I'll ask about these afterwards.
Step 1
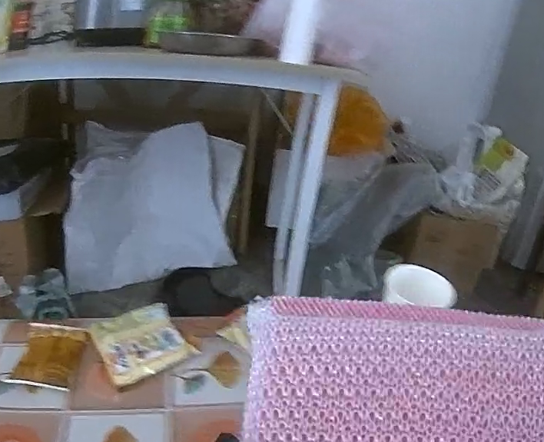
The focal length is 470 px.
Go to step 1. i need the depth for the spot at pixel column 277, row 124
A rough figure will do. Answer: Around 5ft.
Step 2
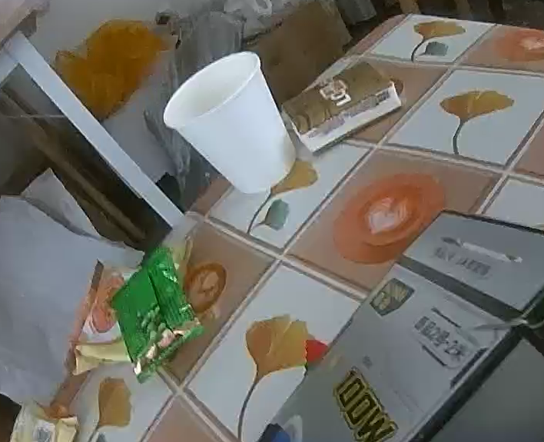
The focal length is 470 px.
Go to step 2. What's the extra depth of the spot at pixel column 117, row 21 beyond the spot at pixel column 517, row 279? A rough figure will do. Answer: My estimate is 5ft.
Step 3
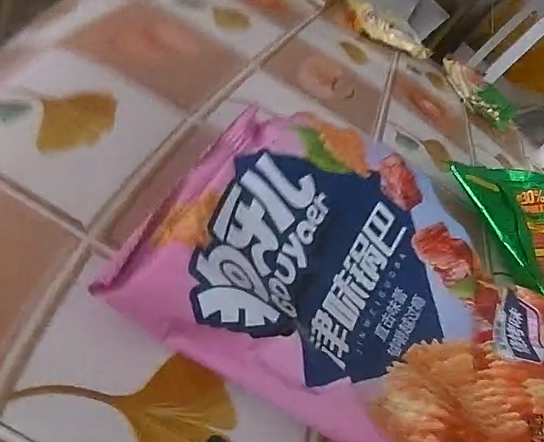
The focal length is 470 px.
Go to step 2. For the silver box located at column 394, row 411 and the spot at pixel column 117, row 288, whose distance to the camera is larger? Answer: The spot at pixel column 117, row 288, I'd say.
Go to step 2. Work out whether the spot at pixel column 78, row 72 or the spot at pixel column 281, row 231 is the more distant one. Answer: I think the spot at pixel column 78, row 72.
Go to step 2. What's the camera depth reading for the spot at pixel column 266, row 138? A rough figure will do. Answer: Depth: 1ft.
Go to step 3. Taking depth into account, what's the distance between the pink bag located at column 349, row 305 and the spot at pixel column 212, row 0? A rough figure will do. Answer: They're about 1ft apart.
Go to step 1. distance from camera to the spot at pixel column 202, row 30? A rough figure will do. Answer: I'd say 3ft.
